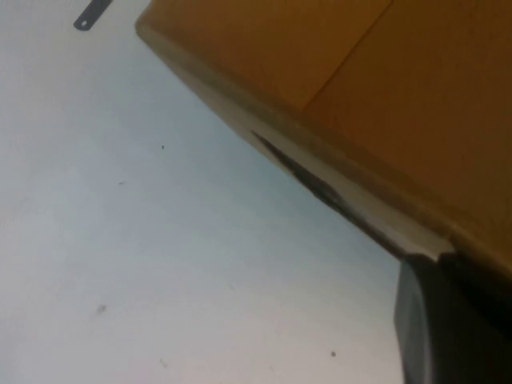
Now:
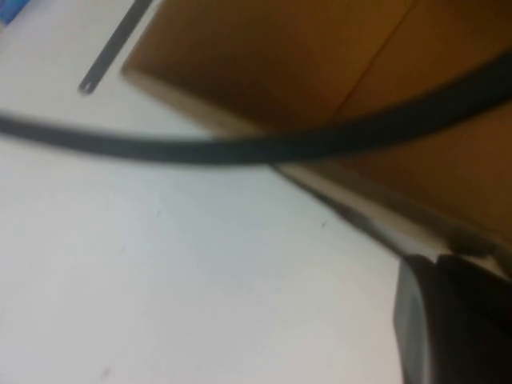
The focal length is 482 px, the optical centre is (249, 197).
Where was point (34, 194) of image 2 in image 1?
[23, 129]
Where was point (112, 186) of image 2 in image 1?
[113, 121]
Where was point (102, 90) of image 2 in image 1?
[101, 32]
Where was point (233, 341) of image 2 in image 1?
[250, 262]
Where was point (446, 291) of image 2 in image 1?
on the gripper
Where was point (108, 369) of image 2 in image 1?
[112, 295]
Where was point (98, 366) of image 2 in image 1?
[100, 294]
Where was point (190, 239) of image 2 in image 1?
[201, 170]
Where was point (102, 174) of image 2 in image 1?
[102, 110]
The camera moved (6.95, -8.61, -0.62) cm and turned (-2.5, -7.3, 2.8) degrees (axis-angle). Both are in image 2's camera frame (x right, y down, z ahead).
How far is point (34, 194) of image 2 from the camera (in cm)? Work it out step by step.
Match in image 1: (23, 129)
Lens distortion: small
With the camera's turn undone = (23, 129) rotated by (2.5, 7.3, -2.8) degrees = (90, 121)
Disparity in y = 121 - 194 = -73 px
Pixels from centre = 121 - 197 = -76 px
Depth = (focal length * move down - pixels from centre * move ahead) / disparity = (482 * (-8.61) - (-76) * (-0.62)) / (-73) = (-4150.02 - 47.12) / (-73) = -4197.14 / (-73) = 57.5 cm
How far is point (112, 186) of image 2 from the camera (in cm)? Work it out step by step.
Match in image 1: (113, 121)
Lens distortion: small
With the camera's turn undone = (113, 121) rotated by (2.5, 7.3, -2.8) degrees = (173, 107)
Disparity in y = 107 - 186 = -79 px
Pixels from centre = 107 - 197 = -90 px
Depth = (focal length * move down - pixels from centre * move ahead) / disparity = (482 * (-8.61) - (-90) * (-0.62)) / (-79) = (-4150.02 - 55.8) / (-79) = -4205.82 / (-79) = 53.2 cm
